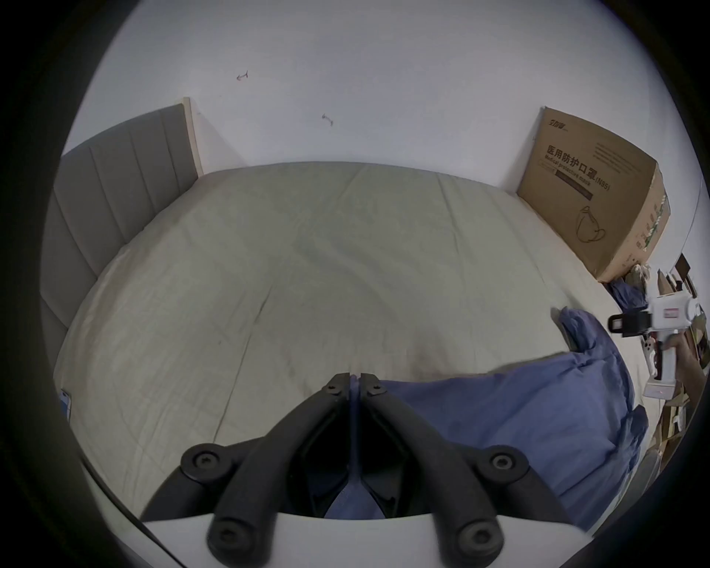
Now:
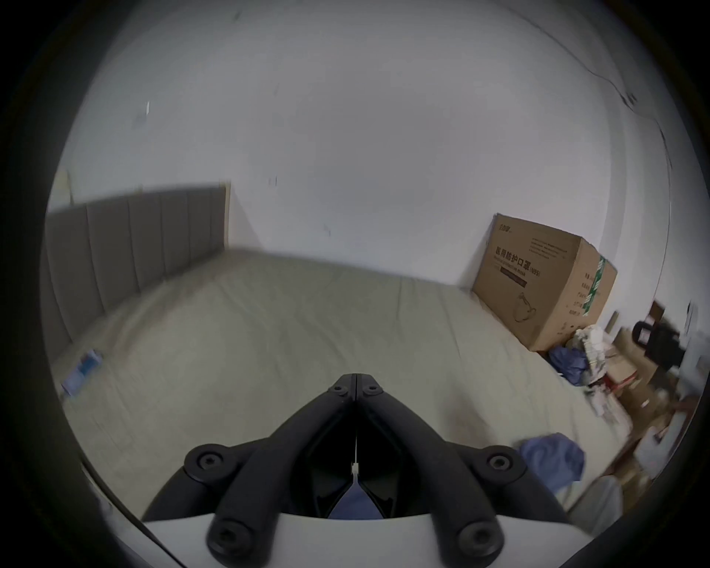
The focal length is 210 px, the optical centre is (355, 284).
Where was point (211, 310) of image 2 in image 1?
[169, 271]
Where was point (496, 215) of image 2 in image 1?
[544, 108]
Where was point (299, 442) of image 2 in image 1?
on the gripper
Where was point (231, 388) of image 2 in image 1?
[205, 428]
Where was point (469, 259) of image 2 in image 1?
[515, 156]
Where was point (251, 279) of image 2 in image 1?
[227, 205]
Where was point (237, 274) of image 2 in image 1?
[209, 204]
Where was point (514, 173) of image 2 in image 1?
out of view
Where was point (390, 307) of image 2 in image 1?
[439, 213]
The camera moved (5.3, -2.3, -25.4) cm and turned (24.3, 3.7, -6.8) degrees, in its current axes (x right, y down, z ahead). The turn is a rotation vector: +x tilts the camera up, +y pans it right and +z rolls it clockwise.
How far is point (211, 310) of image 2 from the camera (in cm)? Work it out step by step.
In image 1: (169, 271)
Lens distortion: too large to triangulate
Estimated depth ~ 51.2 cm
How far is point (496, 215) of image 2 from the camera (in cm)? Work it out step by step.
In image 1: (544, 108)
Lens distortion: too large to triangulate
Estimated depth ~ 100.6 cm
